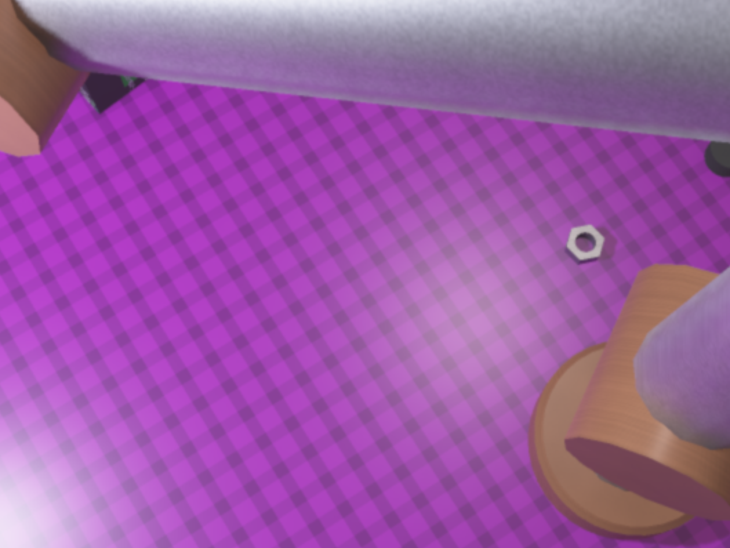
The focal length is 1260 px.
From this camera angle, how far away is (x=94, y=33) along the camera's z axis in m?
0.313

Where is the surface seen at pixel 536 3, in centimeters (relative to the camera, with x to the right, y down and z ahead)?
(3.4, -5.4, 24.9)

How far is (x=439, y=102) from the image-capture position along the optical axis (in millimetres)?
285

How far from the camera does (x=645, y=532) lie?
2.137 ft

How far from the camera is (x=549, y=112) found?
0.887 ft

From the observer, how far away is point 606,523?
652mm

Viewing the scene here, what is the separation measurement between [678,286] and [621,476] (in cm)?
9.2

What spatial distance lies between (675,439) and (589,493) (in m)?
0.147

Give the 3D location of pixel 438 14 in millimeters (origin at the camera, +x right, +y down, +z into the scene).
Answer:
(15, -54, 261)

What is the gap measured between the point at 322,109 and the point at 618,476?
300mm

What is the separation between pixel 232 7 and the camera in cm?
28.6

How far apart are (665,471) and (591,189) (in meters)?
0.256

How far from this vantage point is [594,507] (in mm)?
653

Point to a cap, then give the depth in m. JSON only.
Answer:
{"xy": [727, 158], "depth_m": 0.731}

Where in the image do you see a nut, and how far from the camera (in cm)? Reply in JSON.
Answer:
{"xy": [588, 235], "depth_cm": 72.6}

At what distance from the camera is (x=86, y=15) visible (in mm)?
309
